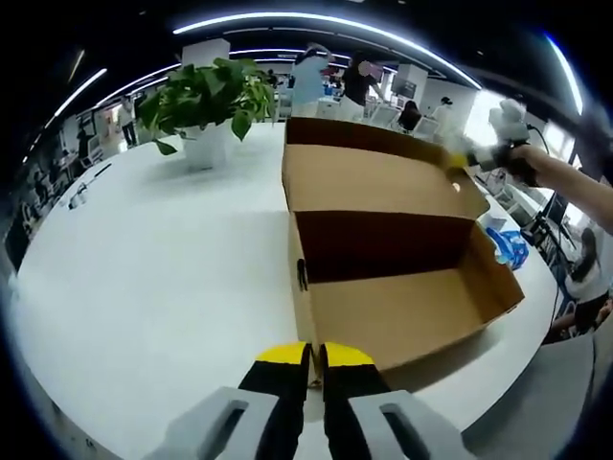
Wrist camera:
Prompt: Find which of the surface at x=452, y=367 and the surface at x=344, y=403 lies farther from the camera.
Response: surface at x=452, y=367

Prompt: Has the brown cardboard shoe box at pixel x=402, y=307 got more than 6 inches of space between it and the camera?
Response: Yes.

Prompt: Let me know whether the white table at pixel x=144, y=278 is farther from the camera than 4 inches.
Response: Yes.

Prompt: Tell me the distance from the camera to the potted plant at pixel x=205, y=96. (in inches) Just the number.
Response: 10.6

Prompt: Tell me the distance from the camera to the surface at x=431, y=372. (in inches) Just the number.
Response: 7.0

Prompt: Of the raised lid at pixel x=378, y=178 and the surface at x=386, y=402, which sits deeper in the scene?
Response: raised lid at pixel x=378, y=178

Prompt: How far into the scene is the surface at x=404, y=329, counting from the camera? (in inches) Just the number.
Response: 8.0

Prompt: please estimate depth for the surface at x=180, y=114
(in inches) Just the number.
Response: 10.6

